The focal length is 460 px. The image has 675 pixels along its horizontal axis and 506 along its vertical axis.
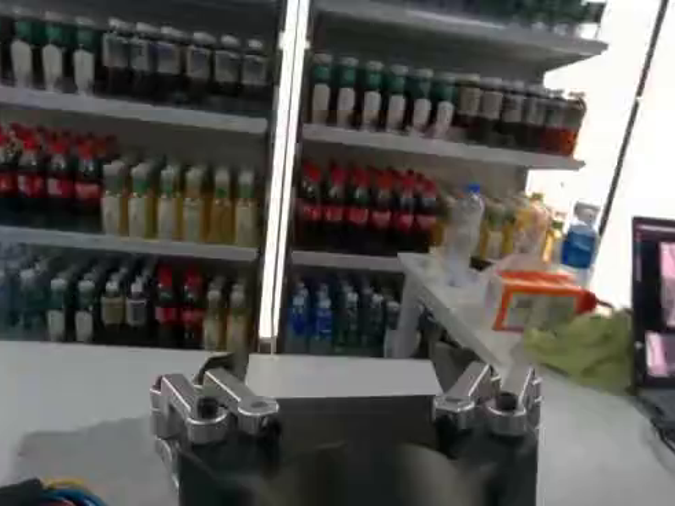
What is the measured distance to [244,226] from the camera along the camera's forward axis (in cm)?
129.5

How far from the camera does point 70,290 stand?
128.7 centimetres

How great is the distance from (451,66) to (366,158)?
428 mm

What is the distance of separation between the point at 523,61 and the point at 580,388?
1253mm

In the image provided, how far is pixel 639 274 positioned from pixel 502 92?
0.864 metres

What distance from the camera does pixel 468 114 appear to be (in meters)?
1.348

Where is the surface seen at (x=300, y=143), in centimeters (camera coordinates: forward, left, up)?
(117.2, 9.6, 28.0)

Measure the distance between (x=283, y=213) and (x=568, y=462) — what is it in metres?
0.868

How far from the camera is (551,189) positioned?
1.766 meters

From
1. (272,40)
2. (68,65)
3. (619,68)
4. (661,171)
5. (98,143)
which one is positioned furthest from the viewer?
(661,171)

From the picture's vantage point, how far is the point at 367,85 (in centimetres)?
128.8

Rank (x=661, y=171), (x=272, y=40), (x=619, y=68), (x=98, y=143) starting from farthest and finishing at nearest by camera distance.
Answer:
(x=661, y=171) > (x=619, y=68) > (x=272, y=40) > (x=98, y=143)

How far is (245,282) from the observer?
1421 millimetres

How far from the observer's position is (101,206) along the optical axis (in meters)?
1.243

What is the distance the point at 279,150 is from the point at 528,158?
0.777 m

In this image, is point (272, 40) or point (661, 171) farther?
point (661, 171)

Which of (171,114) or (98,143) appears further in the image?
(98,143)

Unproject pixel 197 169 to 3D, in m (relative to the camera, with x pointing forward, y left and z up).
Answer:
(1.284, 0.397, 0.235)

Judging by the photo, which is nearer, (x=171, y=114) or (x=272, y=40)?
(x=171, y=114)

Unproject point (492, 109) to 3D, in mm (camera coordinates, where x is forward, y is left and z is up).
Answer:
(1344, -456, 421)

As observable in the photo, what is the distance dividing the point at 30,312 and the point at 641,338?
4.713 feet

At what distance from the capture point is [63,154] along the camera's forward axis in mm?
1211

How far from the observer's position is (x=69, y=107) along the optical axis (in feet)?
3.829
